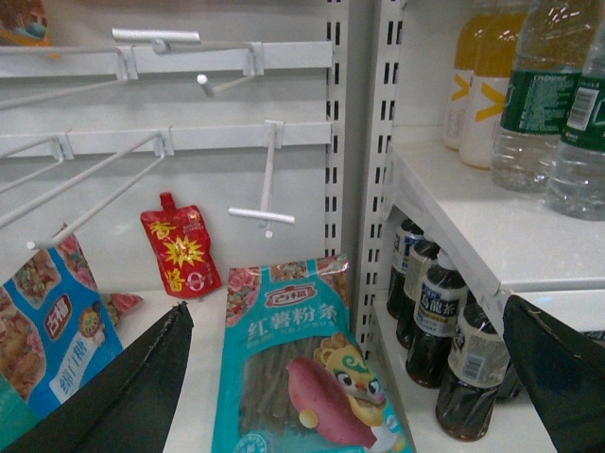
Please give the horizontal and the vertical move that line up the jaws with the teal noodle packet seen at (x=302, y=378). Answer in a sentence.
Centering the claw on the teal noodle packet seen at (x=302, y=378) means moving it 1.5 centimetres to the left and 27.6 centimetres down.
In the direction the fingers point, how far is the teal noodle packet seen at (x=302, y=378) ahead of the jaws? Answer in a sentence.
In the pointing direction, the distance still to close between the jaws and the teal noodle packet seen at (x=302, y=378) is 20.3 centimetres.
